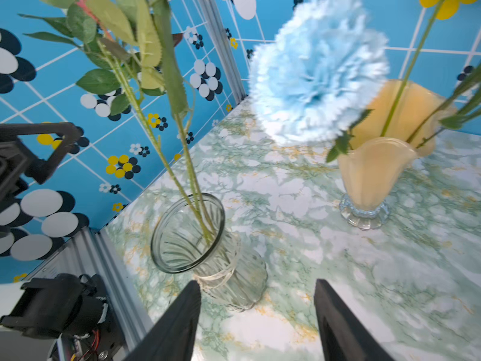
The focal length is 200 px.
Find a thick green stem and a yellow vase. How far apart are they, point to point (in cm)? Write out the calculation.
Thick green stem: pixel (398, 97), depth ≈ 28.0 cm
Yellow vase: pixel (372, 167), depth ≈ 25.9 cm
Difference in the image plane ≈ 10.4 cm
Depth difference = 28.0 − 25.9 = 2.1 cm
Straight-line distance = √(difference in the image plane² + depth difference²) = √(10.4² + 2.1²) = 10.6 cm
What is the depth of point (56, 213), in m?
0.585
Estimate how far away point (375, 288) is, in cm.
33.2
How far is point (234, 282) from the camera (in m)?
0.303
